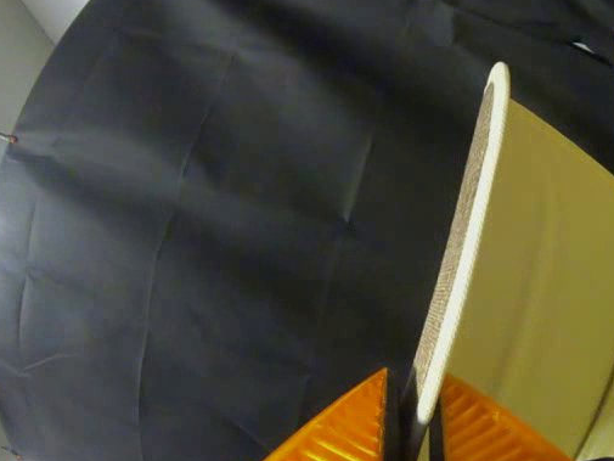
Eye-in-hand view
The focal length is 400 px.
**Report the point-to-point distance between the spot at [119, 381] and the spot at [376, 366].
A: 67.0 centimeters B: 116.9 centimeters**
A

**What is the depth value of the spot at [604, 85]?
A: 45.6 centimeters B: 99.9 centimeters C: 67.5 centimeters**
C

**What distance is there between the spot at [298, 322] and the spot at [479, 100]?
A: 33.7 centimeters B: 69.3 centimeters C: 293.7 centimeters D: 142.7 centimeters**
B

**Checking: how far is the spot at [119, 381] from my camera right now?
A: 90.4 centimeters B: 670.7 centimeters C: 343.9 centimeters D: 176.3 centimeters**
A

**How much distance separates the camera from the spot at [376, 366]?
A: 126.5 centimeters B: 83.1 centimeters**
B

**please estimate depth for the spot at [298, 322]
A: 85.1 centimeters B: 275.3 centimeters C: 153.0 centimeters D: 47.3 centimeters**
A

